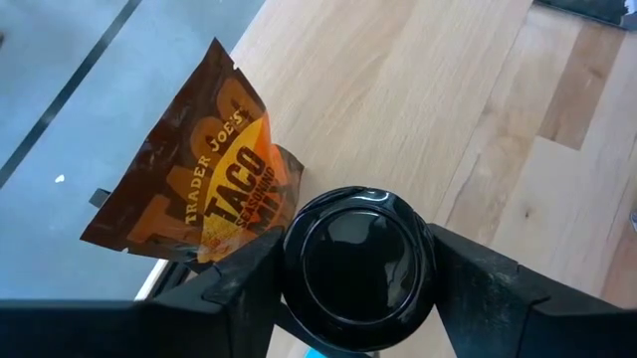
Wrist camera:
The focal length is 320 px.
Input: Find the depth of the orange packet at (x=200, y=189). Use millimetres. Leave out the unit.
Output: 125
Input: Camera-to-pixel (x=414, y=22) range in millimetres? Leave out the unit.
Output: 242
Input: Under 100 mm from the camera, pixel (x=364, y=93)?
Output: No.
Input: Please report the distance between the lens and pixel (x=529, y=211). Use millimetres. Leave out the unit.
Output: 329
